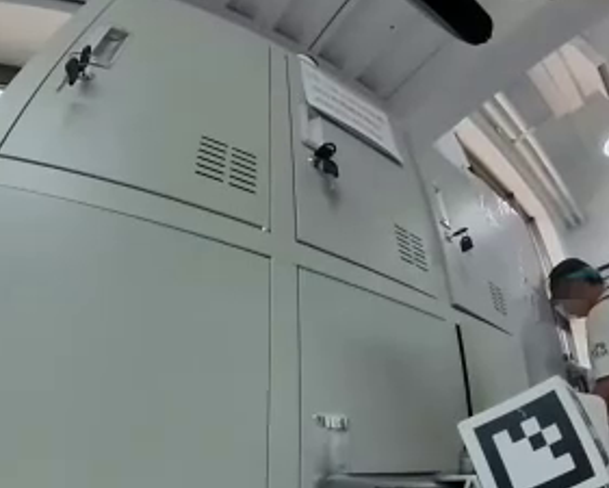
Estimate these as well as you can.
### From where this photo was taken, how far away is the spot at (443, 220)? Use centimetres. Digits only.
61.1

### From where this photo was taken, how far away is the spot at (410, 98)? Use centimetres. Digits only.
180.5

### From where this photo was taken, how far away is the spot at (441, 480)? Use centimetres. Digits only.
15.5

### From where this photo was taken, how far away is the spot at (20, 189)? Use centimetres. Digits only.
21.2

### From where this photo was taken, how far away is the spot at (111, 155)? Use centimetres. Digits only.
27.7

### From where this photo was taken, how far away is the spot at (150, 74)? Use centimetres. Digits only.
36.7

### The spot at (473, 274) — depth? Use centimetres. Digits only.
59.7

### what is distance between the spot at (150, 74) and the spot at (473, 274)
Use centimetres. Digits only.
59.7

